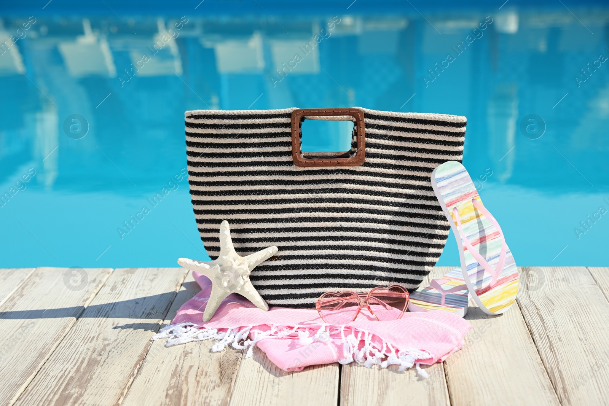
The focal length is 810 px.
(1) How much distance separates the camera from the starfish seen at (229, 273)?
[a] 1.2 metres
[b] 13.2 metres
[c] 6.0 metres
[d] 2.7 metres
Solution: [a] 1.2 metres
(2) What is the Euclidean distance between the pink beach towel seen at (316, 335) and the heart-shaped sunglasses seen at (357, 302)? Use metres. Round it.
Solution: 0.1 metres
(3) Give me the depth of the flip flop seen at (476, 240).
[a] 2.2 metres
[b] 1.3 metres
Solution: [b] 1.3 metres
(4) In the actual world, the striped beach bag seen at (321, 198) is how far from the pink sunglasses lens seen at (388, 302)?
[a] 0.4 metres
[b] 0.1 metres
[c] 0.2 metres
Solution: [c] 0.2 metres
(5) Tell me the distance from the viewpoint to the pink beach towel seen at (316, 335).
[a] 1.8 metres
[b] 2.9 metres
[c] 4.6 metres
[d] 1.2 metres
Solution: [d] 1.2 metres
(6) I need the actual distance from the flip flop seen at (476, 240) to the point at (420, 229), not the on-screen one. Use metres. Round it.
Solution: 0.1 metres
(7) What is the depth value of the striped beach bag seen at (321, 198)?
[a] 1.3 metres
[b] 0.2 metres
[c] 0.7 metres
[d] 0.4 metres
Solution: [a] 1.3 metres
